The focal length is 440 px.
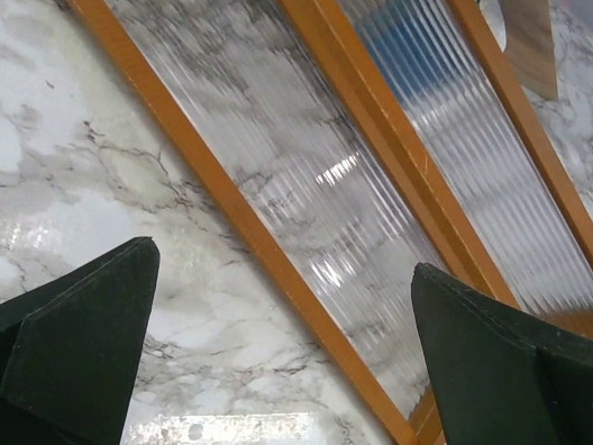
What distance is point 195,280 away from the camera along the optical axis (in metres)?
0.327

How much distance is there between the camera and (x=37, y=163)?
28.2 centimetres

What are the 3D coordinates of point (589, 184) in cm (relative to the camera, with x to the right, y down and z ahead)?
(47.8, -6.1, 70.9)

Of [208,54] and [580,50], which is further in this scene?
[580,50]

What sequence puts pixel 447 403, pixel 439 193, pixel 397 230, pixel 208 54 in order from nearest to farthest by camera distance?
pixel 447 403 < pixel 439 193 < pixel 208 54 < pixel 397 230

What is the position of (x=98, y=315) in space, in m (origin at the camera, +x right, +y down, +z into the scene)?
(-0.049, 0.023, 0.109)

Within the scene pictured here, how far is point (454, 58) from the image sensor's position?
0.291 metres

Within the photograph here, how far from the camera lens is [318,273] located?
0.384 m

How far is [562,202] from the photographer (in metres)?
0.329

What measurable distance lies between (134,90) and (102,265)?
0.220 m

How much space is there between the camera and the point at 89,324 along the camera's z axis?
4.10 inches

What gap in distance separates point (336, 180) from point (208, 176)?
0.458 ft

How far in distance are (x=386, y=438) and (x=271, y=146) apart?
283 mm

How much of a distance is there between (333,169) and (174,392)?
0.234 meters

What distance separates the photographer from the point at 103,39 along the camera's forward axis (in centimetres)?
29.5

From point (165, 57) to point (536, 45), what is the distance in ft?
1.921

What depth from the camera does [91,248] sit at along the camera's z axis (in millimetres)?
291

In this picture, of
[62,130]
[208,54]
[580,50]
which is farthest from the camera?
[580,50]

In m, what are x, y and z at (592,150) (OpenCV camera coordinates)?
(0.505, -0.123, 0.740)

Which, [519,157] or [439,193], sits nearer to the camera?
[439,193]

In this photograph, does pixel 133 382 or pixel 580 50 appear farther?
pixel 580 50

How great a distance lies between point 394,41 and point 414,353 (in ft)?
0.973

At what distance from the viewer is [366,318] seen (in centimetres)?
40.6
